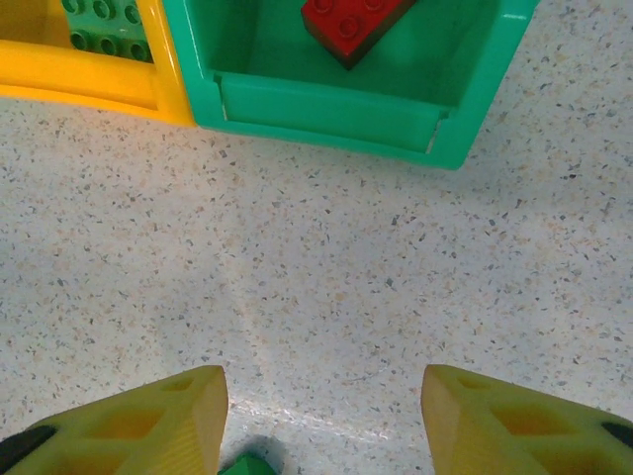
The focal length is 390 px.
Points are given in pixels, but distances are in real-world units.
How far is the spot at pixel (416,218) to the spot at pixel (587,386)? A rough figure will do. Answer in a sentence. I'd say 0.12 metres.
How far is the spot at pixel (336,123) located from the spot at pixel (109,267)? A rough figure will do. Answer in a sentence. It comes to 0.15 metres.
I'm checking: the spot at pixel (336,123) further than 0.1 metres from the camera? Yes
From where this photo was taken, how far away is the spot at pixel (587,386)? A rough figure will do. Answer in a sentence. It's 0.19 metres away.
